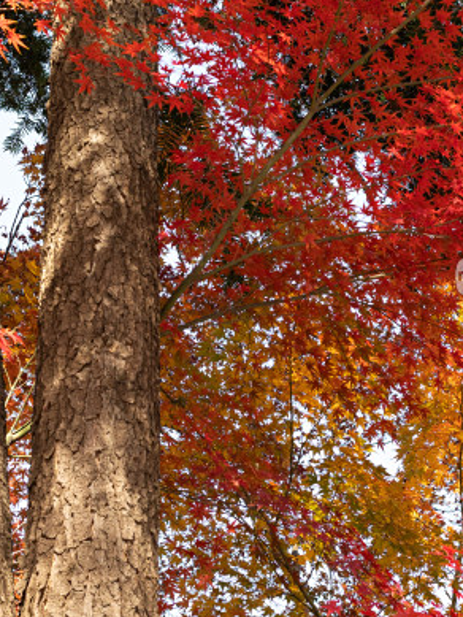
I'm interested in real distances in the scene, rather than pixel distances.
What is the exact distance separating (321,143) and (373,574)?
2.85 m

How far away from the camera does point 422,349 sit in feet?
18.4

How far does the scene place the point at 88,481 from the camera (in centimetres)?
379

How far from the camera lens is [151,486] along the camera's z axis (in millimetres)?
3939

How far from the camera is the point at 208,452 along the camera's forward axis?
6.49 metres

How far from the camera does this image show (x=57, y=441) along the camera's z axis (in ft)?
12.7

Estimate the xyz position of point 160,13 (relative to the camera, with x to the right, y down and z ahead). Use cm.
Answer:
(-36, -152, 499)

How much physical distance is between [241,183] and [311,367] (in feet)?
4.25

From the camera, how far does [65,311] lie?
4.13 metres

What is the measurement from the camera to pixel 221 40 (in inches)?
193

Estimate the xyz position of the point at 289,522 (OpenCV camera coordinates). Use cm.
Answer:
(39, 144, 663)

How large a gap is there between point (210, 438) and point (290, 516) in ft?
2.51

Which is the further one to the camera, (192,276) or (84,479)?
(192,276)

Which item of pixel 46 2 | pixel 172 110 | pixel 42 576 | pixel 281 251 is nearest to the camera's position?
pixel 42 576

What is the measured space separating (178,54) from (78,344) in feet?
6.23

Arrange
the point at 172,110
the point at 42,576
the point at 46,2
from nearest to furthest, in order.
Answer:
1. the point at 42,576
2. the point at 46,2
3. the point at 172,110

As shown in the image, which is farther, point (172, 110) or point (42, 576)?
point (172, 110)

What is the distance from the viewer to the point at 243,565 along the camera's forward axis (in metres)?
7.59

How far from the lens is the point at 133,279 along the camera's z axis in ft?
13.8

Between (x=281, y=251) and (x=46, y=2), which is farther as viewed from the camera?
(x=281, y=251)

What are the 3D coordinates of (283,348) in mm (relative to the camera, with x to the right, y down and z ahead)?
(362, 276, 6846)

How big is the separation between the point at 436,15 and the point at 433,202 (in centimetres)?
126

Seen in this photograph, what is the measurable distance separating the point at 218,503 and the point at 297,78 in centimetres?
312
